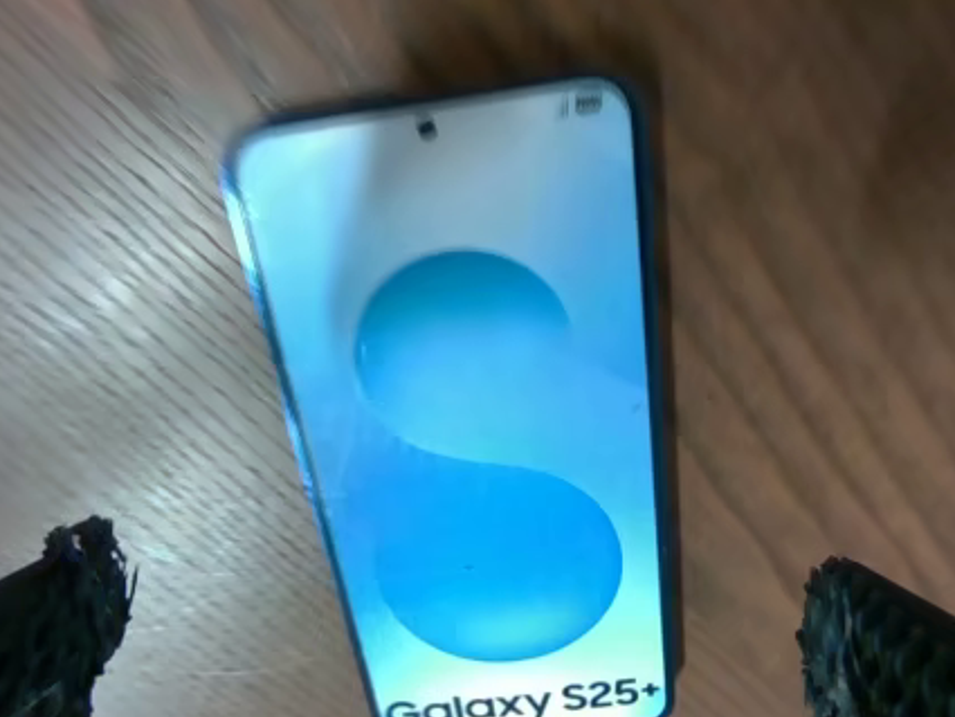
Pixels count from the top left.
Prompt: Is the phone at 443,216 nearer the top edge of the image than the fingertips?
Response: yes

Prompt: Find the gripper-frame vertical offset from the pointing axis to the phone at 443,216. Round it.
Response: up by 3 centimeters

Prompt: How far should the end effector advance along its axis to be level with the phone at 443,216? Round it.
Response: 6 centimeters

